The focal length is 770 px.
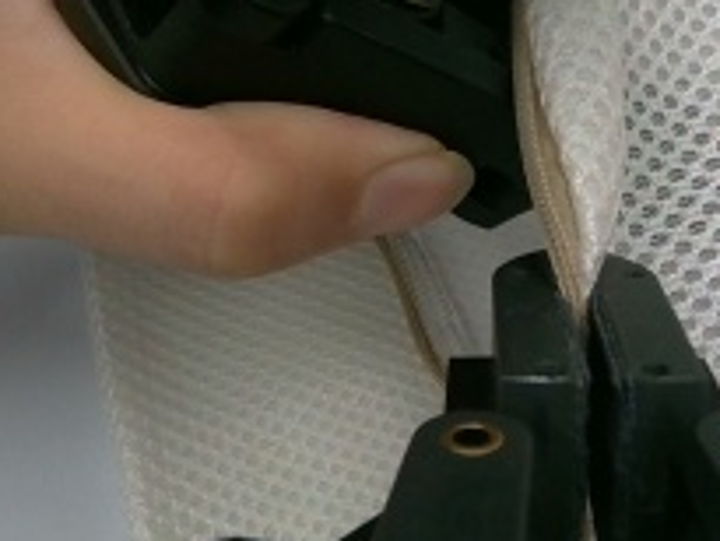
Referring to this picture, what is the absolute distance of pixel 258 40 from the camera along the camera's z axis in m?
0.092

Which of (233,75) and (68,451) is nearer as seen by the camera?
(233,75)

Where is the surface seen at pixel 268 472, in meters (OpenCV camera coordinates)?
(-0.017, 0.039, 0.153)

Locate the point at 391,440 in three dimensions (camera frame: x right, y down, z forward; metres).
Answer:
(0.007, 0.033, 0.151)

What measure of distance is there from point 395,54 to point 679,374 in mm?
53

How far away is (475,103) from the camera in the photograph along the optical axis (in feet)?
0.353

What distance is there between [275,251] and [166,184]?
1.6 centimetres

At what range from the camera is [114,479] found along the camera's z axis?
169mm

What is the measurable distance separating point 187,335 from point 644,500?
120 mm

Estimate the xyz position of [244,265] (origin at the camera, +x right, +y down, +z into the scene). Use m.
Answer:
(-0.015, -0.001, 0.105)

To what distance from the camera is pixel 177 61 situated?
9.5 centimetres

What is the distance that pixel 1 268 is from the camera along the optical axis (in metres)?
0.197

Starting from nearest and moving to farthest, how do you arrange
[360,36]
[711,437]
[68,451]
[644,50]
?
[711,437]
[360,36]
[644,50]
[68,451]

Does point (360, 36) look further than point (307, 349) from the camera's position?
No

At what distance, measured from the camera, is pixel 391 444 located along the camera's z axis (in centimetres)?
15.0

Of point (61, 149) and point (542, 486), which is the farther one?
point (61, 149)

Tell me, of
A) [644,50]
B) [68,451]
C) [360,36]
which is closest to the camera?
[360,36]

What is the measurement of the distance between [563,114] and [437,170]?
0.072ft

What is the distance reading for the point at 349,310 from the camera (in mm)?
166

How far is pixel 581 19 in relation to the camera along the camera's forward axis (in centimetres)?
10.6

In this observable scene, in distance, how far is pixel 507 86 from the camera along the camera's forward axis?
106mm

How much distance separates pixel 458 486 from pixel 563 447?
0.68 inches
